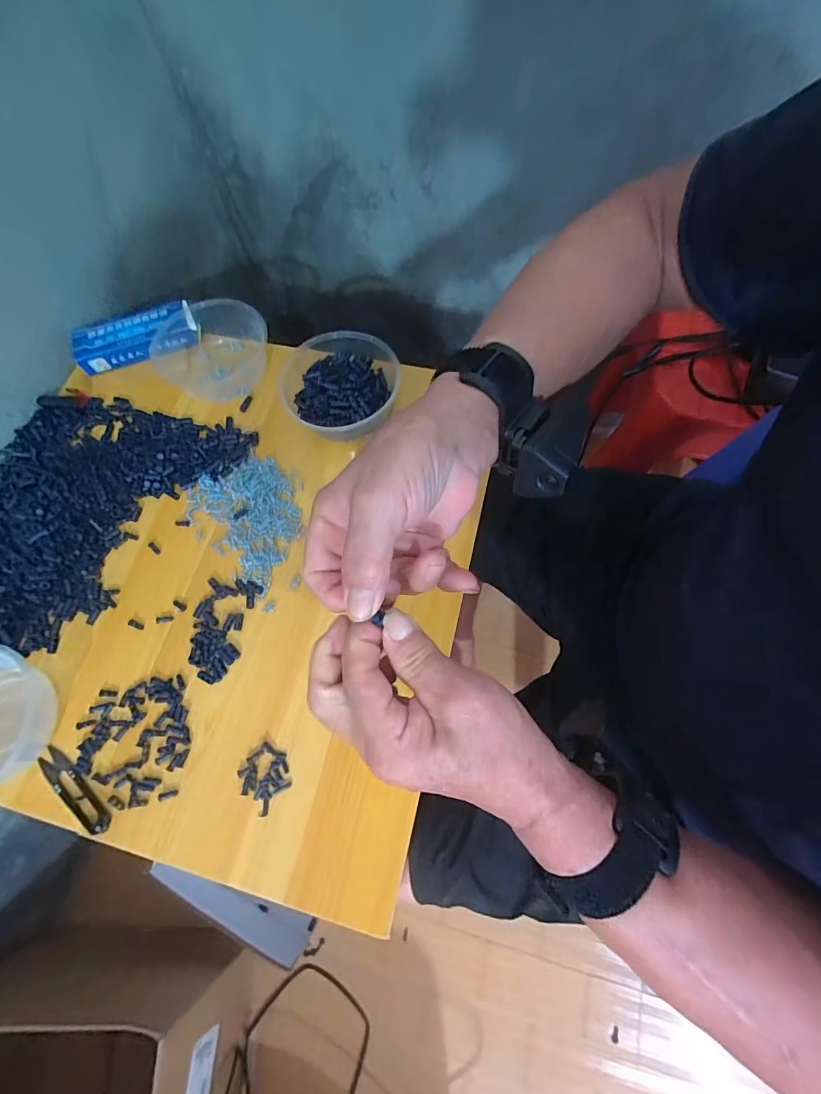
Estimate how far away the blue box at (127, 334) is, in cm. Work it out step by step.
Edges: (72, 357), (196, 322)
True size ≈ 17.3 cm
Size in the image = √((196 − 72)² + (357 − 322)²) = 129 px
Focal length ≈ 440 px
Distance = focal length × true size / size in the image = 440 × 17.3 / 129 = 59.0 cm
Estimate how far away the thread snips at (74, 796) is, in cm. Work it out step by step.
Edges: (44, 753), (105, 833)
True size ≈ 9.4 cm
Size in the image = √((105 − 44)² + (833 − 753)²) = 101 px
Distance = focal length × true size / size in the image = 440 × 9.4 / 101 = 41.0 cm
